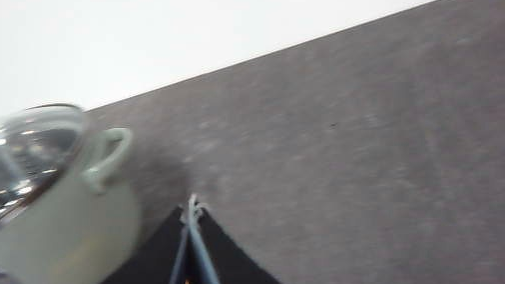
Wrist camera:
Which way is the pot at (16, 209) from the fingertips, left or right, and how far?

13.2 centimeters left

how much do we shift the wrist sideways to center the fingers on the lid

21.2 centimeters left

What is the forward (approach-axis) distance from the jaw tips to the lid?

32.8 centimeters

